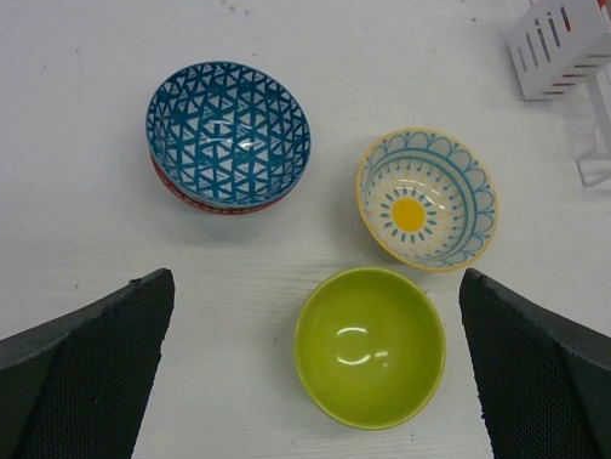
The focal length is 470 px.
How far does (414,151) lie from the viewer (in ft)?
1.32

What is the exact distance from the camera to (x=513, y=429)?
100 mm

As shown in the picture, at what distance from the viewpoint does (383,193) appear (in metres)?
0.41

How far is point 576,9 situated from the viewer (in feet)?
1.28

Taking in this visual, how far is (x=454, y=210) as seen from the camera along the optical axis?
0.41 meters

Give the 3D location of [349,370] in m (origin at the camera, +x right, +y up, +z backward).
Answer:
(0.034, -0.109, -0.363)

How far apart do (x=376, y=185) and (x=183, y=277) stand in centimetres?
17.8

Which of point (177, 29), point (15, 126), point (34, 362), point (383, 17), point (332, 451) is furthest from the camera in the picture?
point (383, 17)

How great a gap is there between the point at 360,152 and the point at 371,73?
0.09 meters

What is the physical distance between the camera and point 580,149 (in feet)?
1.57

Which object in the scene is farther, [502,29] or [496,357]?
[502,29]

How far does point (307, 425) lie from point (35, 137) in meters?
0.31

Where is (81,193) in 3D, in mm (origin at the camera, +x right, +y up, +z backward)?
(-176, 28, -382)

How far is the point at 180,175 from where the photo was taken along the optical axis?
0.36 m

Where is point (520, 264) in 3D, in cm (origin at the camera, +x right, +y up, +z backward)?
(20.2, -3.3, -43.1)

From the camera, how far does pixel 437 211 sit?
0.42 m

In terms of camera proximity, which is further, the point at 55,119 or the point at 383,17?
the point at 383,17

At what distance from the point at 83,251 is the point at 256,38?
245 mm

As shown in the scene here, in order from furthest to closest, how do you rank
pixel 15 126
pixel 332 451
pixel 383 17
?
pixel 383 17 > pixel 15 126 > pixel 332 451

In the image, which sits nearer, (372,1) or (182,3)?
(182,3)

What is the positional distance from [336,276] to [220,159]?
136mm

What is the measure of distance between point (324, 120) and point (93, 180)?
0.663ft

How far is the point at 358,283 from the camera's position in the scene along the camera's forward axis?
0.35m
